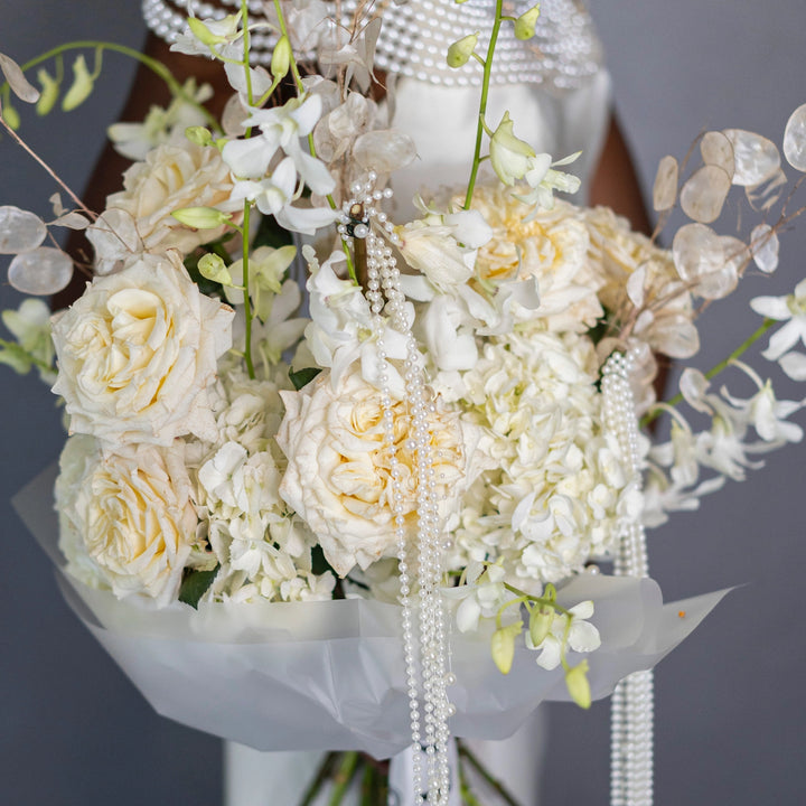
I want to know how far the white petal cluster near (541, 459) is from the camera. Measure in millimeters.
763 mm.
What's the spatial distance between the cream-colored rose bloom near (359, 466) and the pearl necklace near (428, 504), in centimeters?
4.1 cm.
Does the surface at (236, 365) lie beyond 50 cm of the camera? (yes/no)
Yes.
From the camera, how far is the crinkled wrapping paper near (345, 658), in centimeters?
76.5 cm.
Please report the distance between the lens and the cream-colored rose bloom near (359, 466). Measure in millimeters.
706 mm.
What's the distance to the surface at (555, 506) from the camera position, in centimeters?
75.9 cm.
